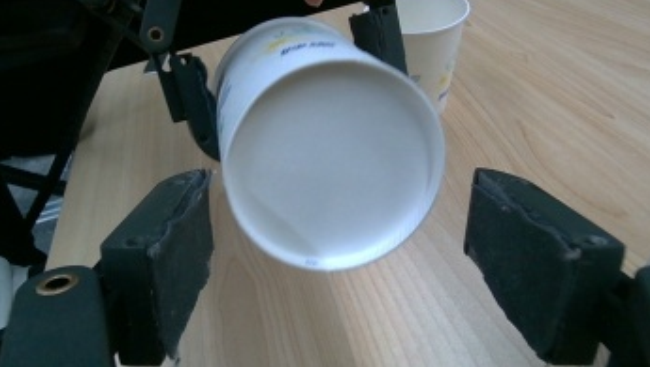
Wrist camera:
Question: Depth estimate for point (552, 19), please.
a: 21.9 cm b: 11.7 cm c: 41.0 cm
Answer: c

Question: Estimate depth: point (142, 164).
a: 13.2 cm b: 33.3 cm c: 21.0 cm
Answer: b

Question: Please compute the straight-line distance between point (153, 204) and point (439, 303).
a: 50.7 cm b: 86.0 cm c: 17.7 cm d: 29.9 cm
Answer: c

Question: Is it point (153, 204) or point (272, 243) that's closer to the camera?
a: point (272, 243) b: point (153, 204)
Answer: b

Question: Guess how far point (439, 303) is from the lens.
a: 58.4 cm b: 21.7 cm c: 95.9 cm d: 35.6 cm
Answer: b

